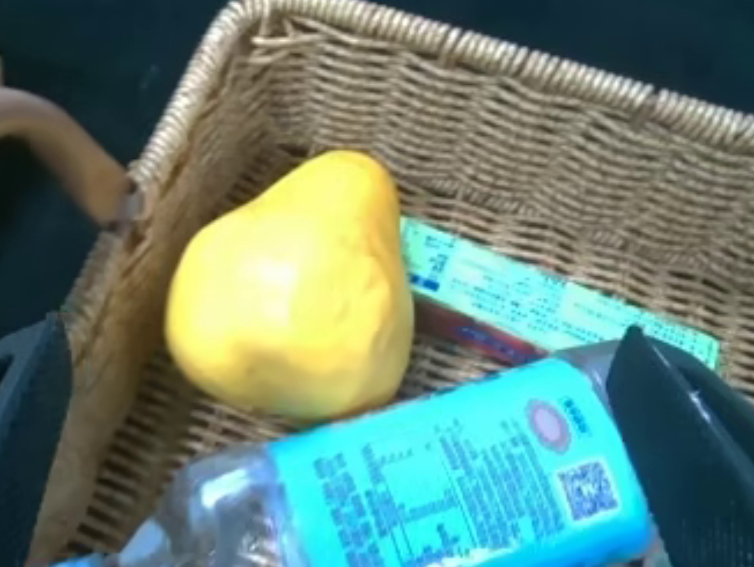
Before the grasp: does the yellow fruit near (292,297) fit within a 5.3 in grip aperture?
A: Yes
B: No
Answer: A
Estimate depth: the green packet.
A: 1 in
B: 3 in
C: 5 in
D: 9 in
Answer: D
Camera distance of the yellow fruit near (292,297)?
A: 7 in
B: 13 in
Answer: A
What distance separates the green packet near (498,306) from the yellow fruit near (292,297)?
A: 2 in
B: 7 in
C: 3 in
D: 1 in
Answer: C
